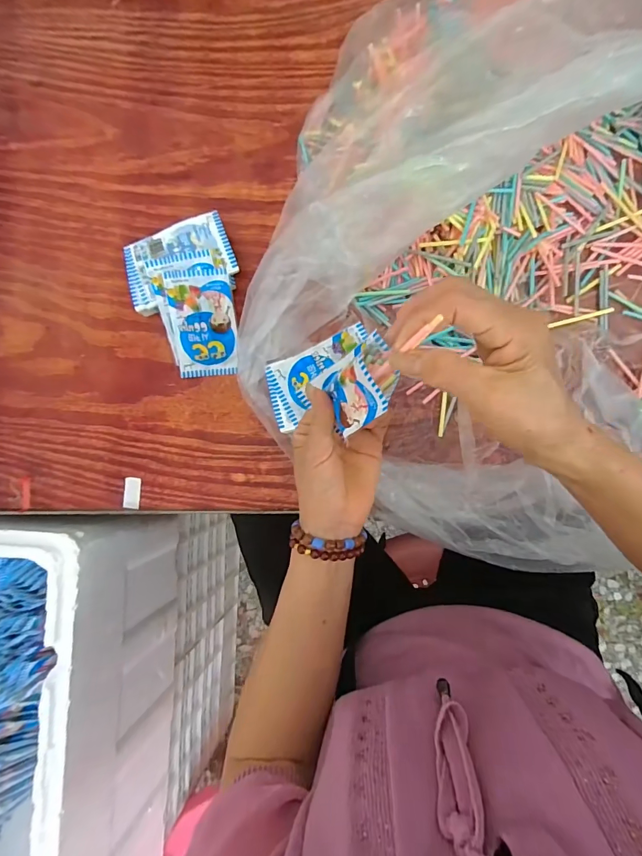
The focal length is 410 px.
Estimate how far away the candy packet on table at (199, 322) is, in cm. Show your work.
Edges: (194, 267), (209, 376)
Actual size: about 11.2 cm
Size in pixels = sqrt((209 - 194)^2 + (376 - 267)^2) = 110 px
Depth = focal length * actual size / size in pixels = 410 * 11.2 / 110 = 41.7 cm
